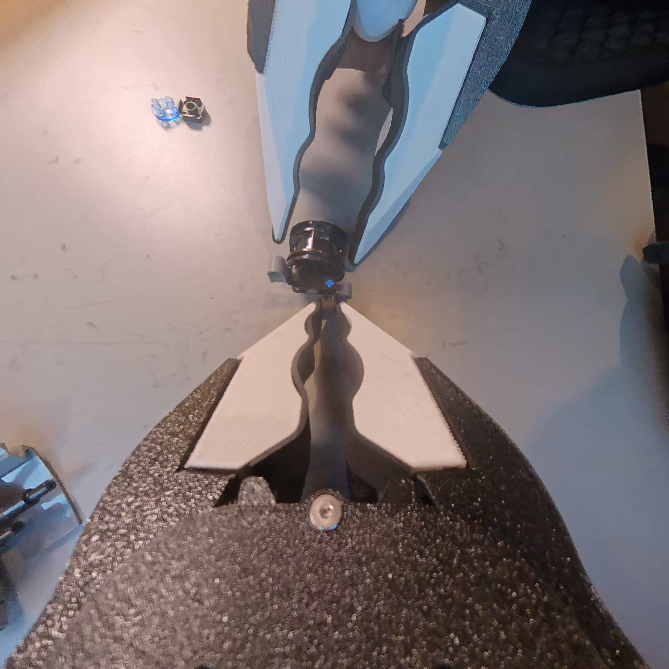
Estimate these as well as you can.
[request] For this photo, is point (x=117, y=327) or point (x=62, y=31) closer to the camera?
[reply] point (x=117, y=327)
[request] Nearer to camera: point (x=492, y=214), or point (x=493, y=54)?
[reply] point (x=493, y=54)
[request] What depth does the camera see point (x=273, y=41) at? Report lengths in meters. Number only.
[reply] 0.100
